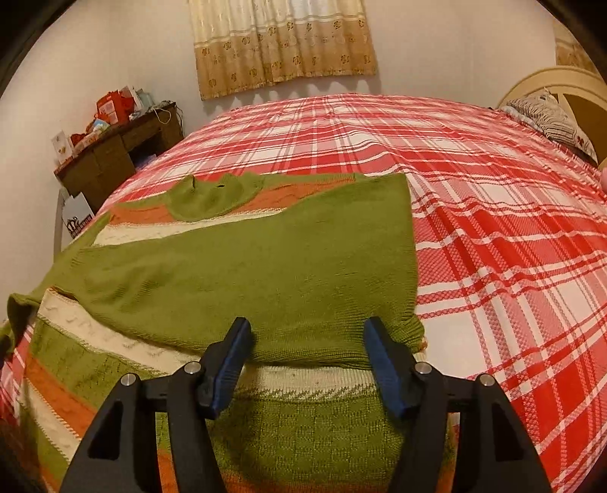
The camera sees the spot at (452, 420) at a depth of 8 cm.
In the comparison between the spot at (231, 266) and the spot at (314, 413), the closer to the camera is the spot at (314, 413).
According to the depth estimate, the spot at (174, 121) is 163 cm from the camera.
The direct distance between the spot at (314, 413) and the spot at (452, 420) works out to 7 cm.
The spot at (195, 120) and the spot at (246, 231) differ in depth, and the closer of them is the spot at (246, 231).
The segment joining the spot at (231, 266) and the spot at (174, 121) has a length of 228 cm.
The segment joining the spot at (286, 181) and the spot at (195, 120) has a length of 224 cm.
